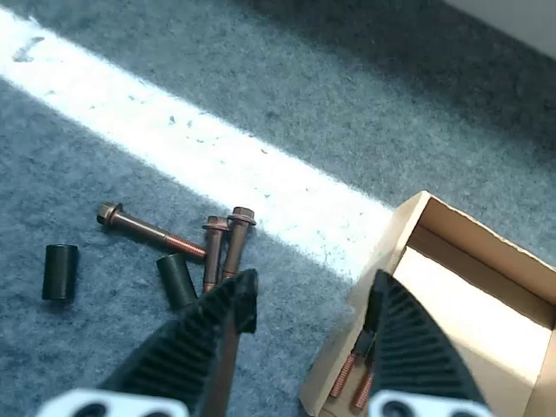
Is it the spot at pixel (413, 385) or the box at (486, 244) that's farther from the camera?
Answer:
The box at (486, 244) is farther.
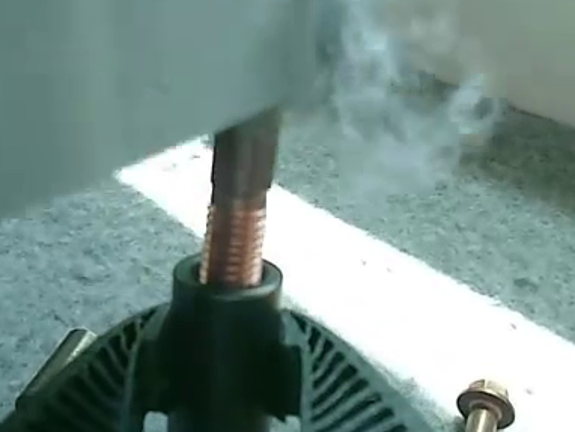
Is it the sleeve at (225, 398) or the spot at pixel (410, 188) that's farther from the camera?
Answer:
The spot at pixel (410, 188) is farther.
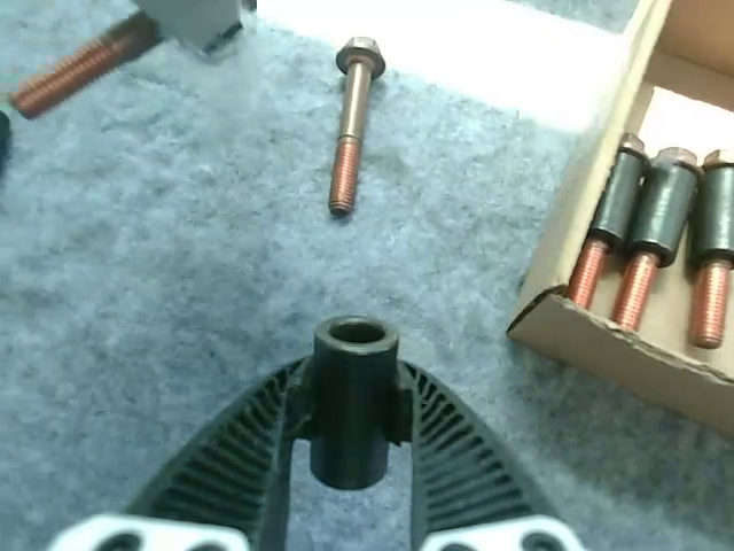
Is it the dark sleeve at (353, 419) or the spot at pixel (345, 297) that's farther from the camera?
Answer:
The spot at pixel (345, 297) is farther.
